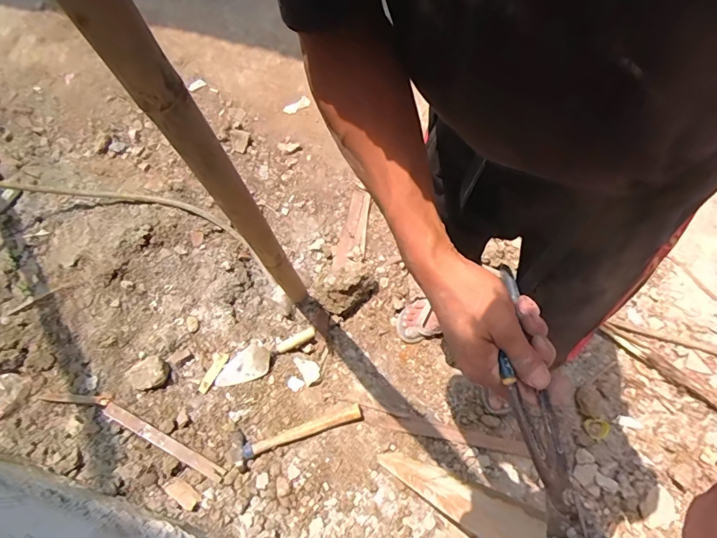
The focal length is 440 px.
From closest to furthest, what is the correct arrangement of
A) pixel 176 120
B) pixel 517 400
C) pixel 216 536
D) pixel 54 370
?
pixel 517 400, pixel 176 120, pixel 216 536, pixel 54 370

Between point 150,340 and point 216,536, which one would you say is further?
point 150,340

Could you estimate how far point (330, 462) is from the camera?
3.503 ft

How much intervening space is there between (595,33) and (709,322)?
124.0 cm

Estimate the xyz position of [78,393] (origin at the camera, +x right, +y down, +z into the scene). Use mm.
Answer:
(-752, 334, 1174)

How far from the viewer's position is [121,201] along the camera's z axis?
139.7 cm

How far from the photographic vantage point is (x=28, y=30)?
1.837 meters

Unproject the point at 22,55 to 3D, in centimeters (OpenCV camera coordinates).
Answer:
(-139.6, -88.7, 181.7)

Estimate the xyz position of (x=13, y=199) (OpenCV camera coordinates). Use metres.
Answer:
(-1.163, -0.235, 1.475)

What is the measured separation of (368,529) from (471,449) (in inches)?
12.09

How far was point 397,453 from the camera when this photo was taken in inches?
41.78

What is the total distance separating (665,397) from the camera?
1.115 m

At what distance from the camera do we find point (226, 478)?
3.459ft

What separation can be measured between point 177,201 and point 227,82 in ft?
1.790

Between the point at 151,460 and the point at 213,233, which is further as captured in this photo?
the point at 213,233

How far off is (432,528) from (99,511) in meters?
0.705

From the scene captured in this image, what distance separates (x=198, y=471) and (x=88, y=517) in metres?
0.254

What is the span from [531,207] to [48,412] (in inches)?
50.82

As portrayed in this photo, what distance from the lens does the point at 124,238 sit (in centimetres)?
132.0

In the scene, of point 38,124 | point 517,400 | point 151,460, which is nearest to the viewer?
point 517,400

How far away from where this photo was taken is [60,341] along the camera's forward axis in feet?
4.032

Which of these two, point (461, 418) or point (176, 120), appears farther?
point (461, 418)

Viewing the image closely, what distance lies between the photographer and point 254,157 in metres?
1.491
